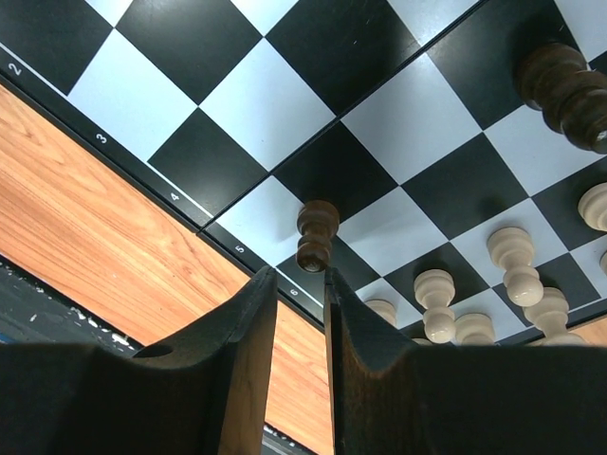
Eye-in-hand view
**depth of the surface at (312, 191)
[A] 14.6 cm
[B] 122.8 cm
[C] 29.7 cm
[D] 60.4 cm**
A

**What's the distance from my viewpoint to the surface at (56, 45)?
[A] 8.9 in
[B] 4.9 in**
B

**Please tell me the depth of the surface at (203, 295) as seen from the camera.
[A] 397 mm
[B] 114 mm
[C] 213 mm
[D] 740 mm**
C

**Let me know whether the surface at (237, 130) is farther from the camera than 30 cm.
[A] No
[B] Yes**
A

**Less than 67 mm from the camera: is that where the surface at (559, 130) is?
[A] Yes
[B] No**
B

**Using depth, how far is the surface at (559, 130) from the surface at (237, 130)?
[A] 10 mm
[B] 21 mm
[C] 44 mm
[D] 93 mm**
D

